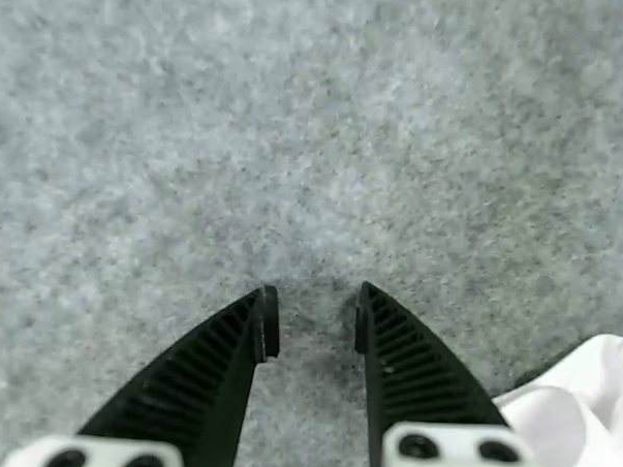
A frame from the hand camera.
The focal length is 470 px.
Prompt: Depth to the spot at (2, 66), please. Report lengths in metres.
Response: Looks like 0.10 m.

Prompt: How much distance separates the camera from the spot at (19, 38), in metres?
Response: Maybe 0.10 m.

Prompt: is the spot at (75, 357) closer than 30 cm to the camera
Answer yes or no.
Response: yes

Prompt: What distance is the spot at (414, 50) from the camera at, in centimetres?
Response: Close to 11 cm.

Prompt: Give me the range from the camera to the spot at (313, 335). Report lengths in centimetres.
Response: Around 13 cm.

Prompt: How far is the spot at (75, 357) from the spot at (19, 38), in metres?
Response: 0.08 m or so.

